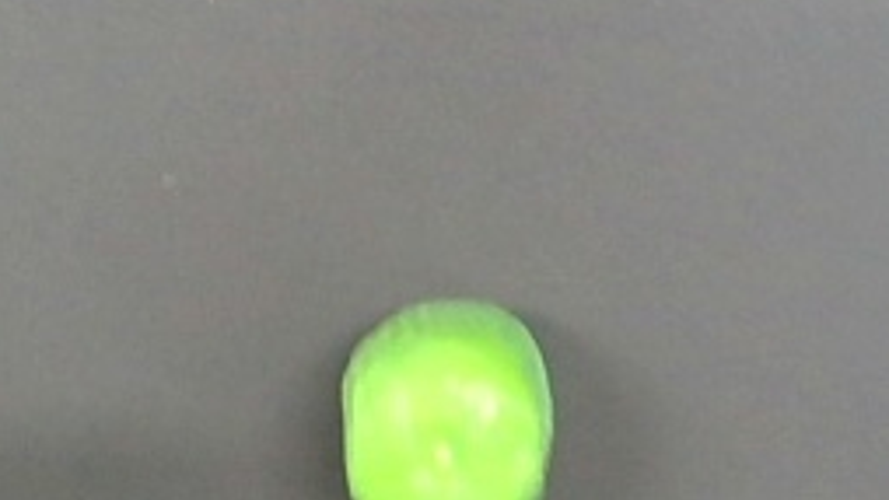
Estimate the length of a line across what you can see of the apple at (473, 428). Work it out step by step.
Physical span ≈ 6.3 cm
Edges: (344, 428), (554, 428)
Apparent span = 554 - 344 = 210 px
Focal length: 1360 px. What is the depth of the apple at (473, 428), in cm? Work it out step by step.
Distance from the camera = focal length · physical span / apparent span = 1360 · 6.3 / 210 = 40.8 cm
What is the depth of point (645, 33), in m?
0.455
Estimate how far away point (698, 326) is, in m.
0.464
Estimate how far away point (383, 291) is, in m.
0.467
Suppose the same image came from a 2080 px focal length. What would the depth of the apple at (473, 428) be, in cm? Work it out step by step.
Distance from the camera = focal length · physical span / apparent span = 2080 · 6.3 / 210 = 62.4 cm
